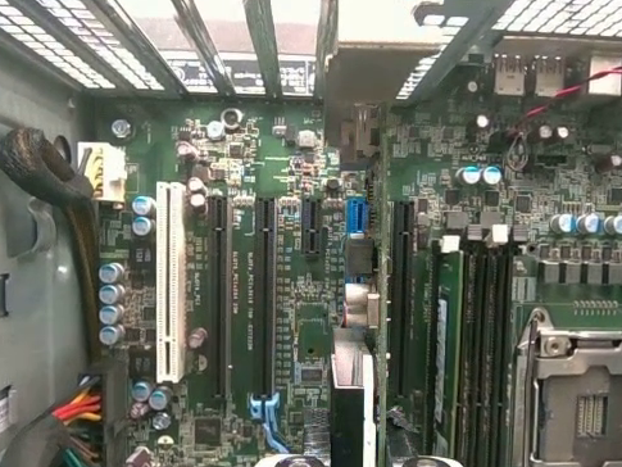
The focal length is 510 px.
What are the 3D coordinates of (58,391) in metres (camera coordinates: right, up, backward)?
(-0.102, -0.064, -0.203)

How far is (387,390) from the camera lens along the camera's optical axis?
0.226 metres

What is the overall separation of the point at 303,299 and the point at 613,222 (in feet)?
0.480

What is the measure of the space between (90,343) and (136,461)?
57 millimetres

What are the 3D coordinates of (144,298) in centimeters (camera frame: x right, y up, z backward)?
(-7.5, -2.9, -22.8)

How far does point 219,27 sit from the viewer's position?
156 millimetres

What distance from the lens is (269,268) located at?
0.228 meters

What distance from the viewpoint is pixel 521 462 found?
228 mm

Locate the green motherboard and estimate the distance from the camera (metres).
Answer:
(295, 341), 0.230 metres

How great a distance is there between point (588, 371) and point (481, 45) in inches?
6.12

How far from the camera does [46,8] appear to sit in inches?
5.60

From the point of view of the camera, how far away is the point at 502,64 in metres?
0.216

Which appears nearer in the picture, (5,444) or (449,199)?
(5,444)

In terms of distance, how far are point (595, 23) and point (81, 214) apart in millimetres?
214

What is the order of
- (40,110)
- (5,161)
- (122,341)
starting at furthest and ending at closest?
(122,341) > (40,110) > (5,161)

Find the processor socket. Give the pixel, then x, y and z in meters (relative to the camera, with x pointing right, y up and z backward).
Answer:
(589, 404), at (0.133, -0.082, -0.230)

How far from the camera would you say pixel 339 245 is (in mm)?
231

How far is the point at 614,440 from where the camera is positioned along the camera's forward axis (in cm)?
23.0

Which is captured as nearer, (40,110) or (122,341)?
(40,110)
